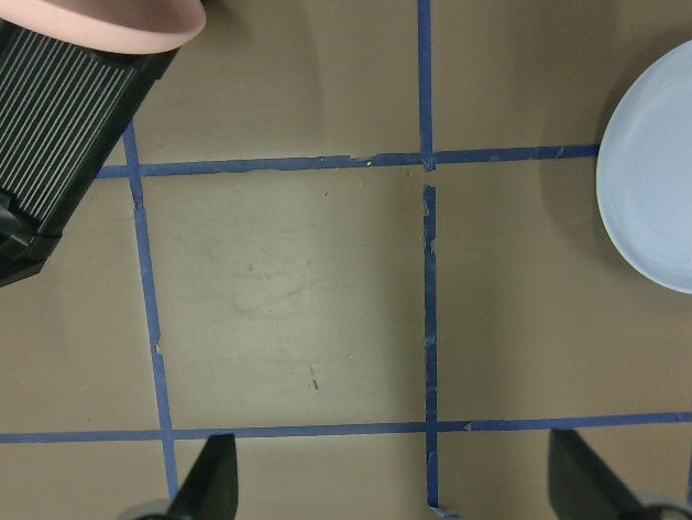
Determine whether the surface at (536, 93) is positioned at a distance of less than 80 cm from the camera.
Yep.

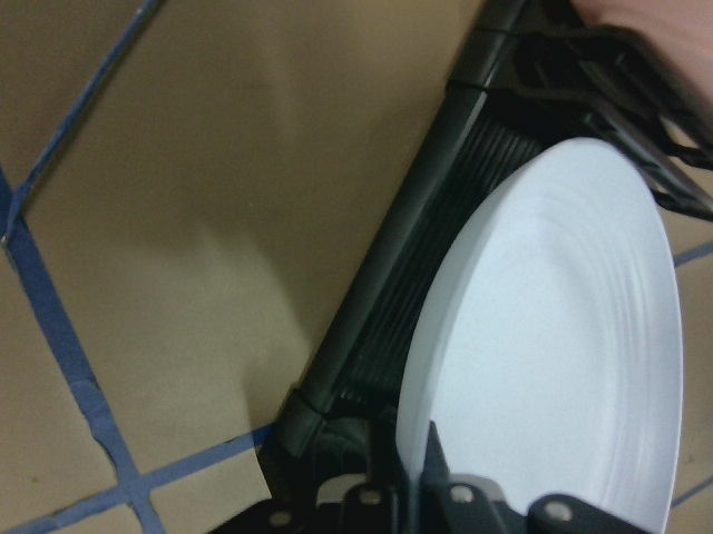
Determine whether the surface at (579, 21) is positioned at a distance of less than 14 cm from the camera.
Nope.

